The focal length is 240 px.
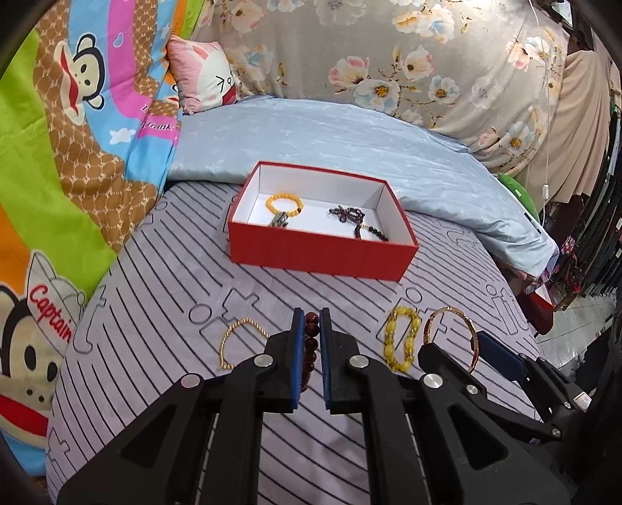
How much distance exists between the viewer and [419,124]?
102.2cm

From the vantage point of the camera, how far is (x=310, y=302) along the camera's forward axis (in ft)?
0.875

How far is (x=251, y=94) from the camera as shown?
3.108 feet

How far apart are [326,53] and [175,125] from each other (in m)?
0.766

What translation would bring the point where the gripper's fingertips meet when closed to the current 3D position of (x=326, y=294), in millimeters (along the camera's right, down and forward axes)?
(18, 15, 148)

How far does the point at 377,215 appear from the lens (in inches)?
16.77

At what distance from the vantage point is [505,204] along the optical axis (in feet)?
2.119

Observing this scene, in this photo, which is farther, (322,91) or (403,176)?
(322,91)

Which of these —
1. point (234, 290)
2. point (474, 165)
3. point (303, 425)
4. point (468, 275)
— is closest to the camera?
point (303, 425)

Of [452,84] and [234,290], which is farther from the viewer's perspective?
[452,84]

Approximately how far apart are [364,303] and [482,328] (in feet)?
0.612

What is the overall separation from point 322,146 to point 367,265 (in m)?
0.395

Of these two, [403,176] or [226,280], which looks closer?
[226,280]

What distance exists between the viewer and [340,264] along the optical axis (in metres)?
0.289

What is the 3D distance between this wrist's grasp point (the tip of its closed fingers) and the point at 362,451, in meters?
0.152

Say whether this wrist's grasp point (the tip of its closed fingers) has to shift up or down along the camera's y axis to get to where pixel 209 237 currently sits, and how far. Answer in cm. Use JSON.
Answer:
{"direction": "up", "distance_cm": 5.6}

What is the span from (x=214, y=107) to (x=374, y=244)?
34.45 inches

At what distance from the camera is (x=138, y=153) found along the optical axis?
1.193 ft

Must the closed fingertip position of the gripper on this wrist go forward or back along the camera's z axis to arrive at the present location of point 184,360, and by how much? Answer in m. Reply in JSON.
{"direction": "forward", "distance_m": 0.059}

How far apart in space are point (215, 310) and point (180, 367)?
7.5cm

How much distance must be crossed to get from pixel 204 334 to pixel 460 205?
56.5 cm

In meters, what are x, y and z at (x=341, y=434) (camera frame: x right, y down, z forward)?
(0.027, 0.162, 0.166)

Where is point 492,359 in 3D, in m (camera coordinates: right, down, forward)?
(0.136, 0.081, 0.128)

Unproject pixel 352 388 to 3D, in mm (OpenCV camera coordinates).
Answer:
(13, 44, 68)

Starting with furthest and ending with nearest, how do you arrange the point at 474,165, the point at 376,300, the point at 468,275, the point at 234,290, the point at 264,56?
the point at 474,165
the point at 264,56
the point at 468,275
the point at 376,300
the point at 234,290

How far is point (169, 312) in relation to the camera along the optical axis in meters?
0.221

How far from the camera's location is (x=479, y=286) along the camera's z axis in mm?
328
